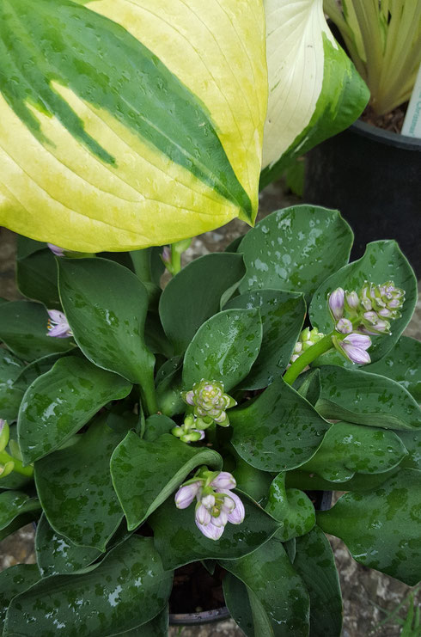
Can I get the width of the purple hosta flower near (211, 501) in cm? 2.8 centimeters
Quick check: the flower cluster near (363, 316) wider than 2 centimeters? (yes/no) yes
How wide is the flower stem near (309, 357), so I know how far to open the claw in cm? 0.6 centimeters
